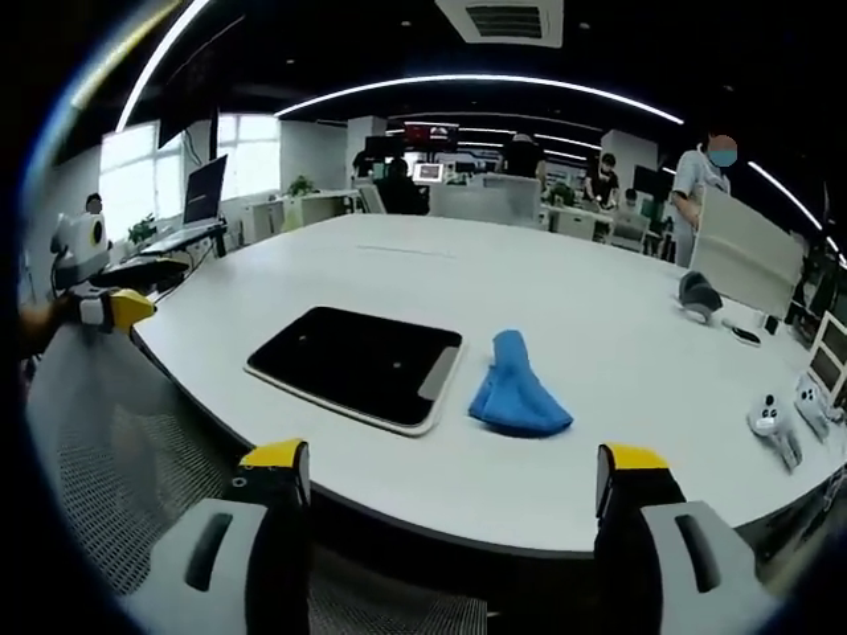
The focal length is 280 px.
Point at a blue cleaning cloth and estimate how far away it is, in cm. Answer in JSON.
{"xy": [512, 402], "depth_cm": 22.1}
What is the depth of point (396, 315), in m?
0.388
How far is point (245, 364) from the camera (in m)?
0.269
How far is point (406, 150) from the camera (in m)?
2.670
